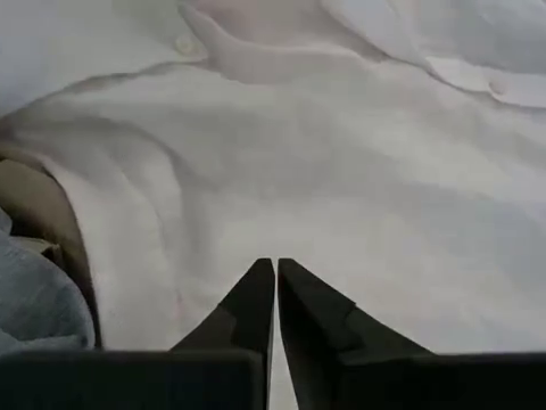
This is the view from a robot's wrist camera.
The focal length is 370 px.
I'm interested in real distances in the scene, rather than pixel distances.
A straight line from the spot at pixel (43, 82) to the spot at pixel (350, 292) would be 6.8 inches long.
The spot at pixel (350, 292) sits 7.8 inches from the camera.
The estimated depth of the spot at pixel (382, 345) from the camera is 2.4 inches.
